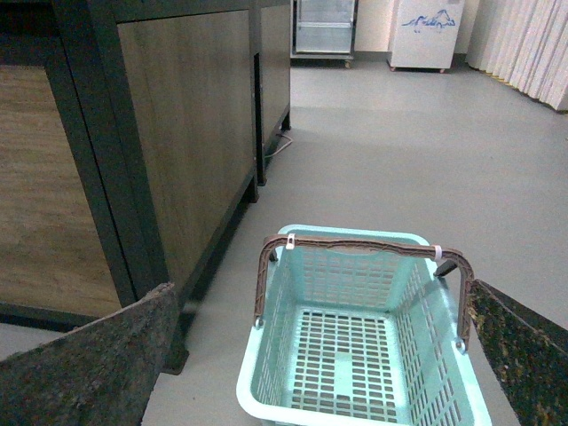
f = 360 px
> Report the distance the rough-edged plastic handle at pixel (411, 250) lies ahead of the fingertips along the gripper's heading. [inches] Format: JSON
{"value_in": 11.5}
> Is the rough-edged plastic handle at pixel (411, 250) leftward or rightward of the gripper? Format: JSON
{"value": "right"}
